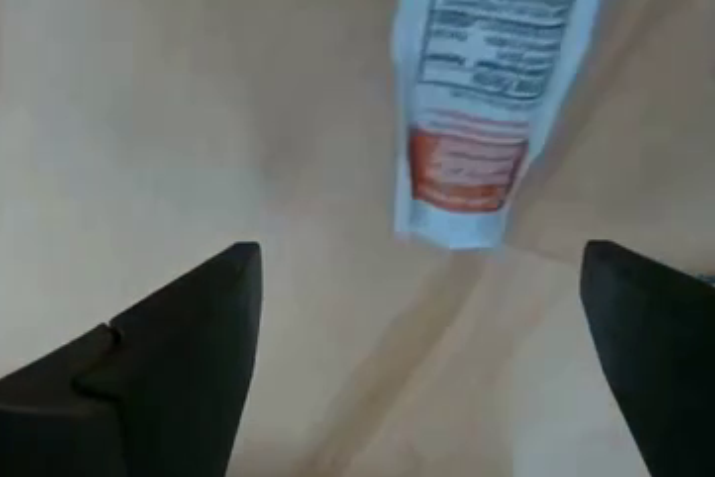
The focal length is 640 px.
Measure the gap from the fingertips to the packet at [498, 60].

about 0.038 m

